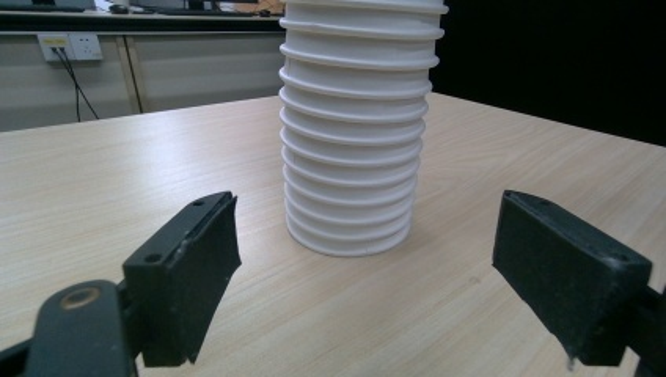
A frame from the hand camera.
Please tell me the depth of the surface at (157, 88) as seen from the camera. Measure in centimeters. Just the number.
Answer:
141.7
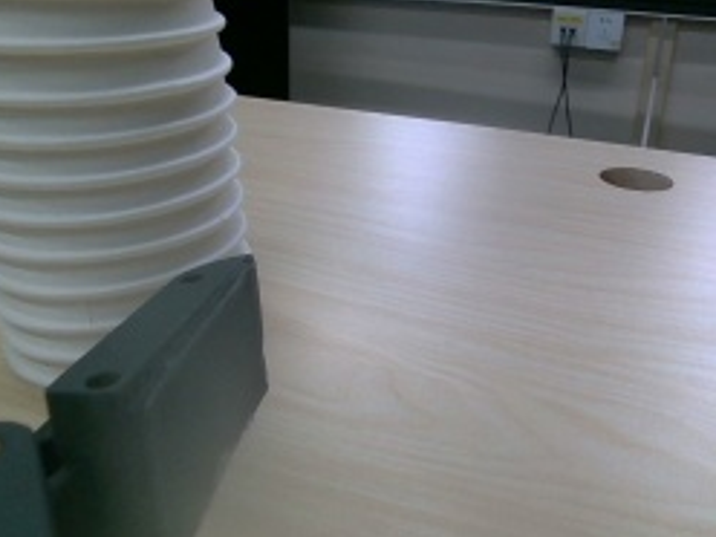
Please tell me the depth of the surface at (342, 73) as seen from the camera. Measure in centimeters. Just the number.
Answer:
179.4
